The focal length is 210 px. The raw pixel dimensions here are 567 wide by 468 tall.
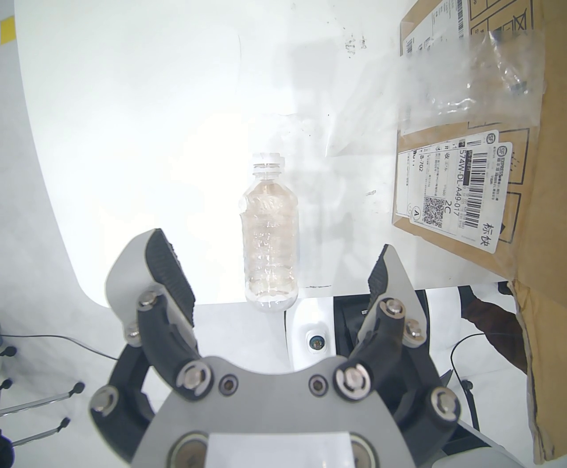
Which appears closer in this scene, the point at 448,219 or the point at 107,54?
the point at 448,219

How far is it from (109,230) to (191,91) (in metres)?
0.212

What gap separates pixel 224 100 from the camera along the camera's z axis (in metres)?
0.239

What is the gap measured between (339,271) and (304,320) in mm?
398

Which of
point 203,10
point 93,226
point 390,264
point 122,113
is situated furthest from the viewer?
point 93,226

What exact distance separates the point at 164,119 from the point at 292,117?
152 millimetres

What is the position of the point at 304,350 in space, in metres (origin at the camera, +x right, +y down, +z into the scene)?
(0.089, 0.362, 0.659)

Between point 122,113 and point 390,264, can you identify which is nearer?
point 390,264

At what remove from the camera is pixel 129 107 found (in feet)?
0.784

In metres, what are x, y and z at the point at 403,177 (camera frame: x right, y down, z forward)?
(0.151, -0.069, 0.246)

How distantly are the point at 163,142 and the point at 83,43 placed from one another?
14.6cm

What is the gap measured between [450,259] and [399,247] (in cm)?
8.3

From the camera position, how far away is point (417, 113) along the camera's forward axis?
21.6 cm

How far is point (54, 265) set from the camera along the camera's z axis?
3.072ft

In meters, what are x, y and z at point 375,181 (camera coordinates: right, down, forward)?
(0.127, -0.070, 0.268)

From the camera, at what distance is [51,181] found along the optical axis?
26.3 centimetres

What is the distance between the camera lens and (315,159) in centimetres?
25.9

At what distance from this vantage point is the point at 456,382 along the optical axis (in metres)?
1.181

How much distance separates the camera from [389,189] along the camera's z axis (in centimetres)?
27.1

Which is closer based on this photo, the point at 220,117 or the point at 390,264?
the point at 390,264

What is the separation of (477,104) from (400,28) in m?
0.157

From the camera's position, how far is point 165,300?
0.283 ft

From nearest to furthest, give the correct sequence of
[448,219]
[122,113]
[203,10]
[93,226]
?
[448,219], [203,10], [122,113], [93,226]
